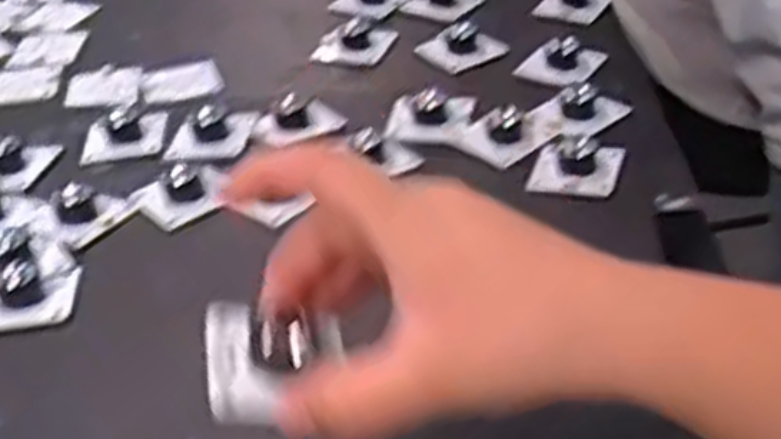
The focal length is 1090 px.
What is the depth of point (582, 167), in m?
0.547
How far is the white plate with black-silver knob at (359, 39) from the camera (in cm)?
69.9
